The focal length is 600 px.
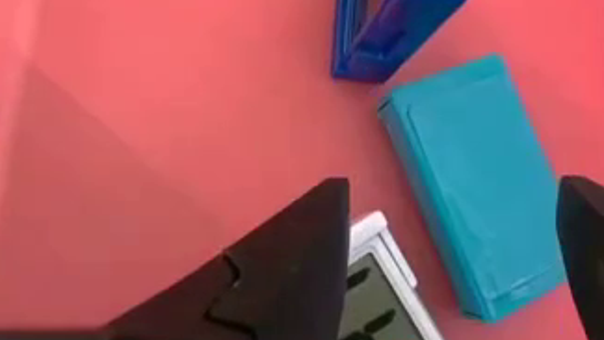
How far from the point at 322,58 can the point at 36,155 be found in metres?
0.07

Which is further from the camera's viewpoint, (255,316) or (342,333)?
(342,333)

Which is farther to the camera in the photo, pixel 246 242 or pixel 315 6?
pixel 315 6

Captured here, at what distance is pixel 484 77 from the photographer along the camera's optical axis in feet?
0.50

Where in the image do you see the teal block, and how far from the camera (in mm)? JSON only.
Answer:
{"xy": [480, 183], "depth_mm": 148}

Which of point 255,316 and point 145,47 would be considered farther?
point 145,47

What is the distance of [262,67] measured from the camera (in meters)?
0.16

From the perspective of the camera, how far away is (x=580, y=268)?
91mm

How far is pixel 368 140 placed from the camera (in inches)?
6.45

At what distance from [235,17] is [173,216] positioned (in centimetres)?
5.4

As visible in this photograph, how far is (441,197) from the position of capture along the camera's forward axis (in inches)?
5.78

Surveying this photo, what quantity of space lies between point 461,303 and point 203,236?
6.7 centimetres

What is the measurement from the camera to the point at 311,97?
164mm

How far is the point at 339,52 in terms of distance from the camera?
16.0 cm

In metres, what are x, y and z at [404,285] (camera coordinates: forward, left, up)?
(0.144, -0.024, -0.027)

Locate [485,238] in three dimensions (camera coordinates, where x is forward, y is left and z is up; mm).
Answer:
(146, -45, -17)

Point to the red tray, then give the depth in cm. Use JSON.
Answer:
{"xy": [93, 49], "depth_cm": 15.8}

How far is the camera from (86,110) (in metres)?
0.16

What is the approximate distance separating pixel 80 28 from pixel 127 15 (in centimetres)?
1.1
